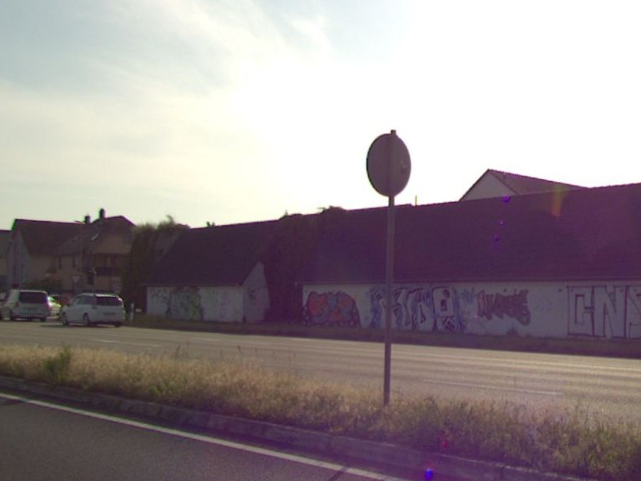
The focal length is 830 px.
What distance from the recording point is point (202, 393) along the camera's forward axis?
32.0ft

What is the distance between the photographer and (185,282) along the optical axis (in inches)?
2245

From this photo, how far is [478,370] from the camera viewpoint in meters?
16.9

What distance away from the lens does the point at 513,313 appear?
116 feet

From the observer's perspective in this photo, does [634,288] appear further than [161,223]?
No

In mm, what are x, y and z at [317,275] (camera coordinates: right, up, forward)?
(7, -1880, 46479)

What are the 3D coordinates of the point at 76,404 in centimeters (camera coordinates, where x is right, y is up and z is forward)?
(-301, -203, 1123)

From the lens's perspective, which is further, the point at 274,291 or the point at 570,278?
the point at 274,291

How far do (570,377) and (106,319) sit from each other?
32.5 m

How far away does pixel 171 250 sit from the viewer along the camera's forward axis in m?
63.0

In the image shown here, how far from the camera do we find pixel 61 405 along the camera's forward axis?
36.8 ft

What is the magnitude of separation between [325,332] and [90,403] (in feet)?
86.6

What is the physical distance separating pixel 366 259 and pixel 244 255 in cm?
1232

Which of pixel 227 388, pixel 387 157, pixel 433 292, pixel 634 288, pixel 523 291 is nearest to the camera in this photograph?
pixel 387 157

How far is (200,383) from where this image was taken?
9.94 m

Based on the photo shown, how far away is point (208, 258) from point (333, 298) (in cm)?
1474

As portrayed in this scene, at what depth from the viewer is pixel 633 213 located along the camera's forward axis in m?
33.0

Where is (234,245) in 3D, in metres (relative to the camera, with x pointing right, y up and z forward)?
(-5.34, -0.33, 56.18)

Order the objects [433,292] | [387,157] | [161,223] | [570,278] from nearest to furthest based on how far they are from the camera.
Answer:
[387,157]
[570,278]
[433,292]
[161,223]

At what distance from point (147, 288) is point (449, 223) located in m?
26.6

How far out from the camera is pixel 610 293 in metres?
31.5

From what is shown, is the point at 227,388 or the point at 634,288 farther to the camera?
the point at 634,288

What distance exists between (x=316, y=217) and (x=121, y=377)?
4019cm
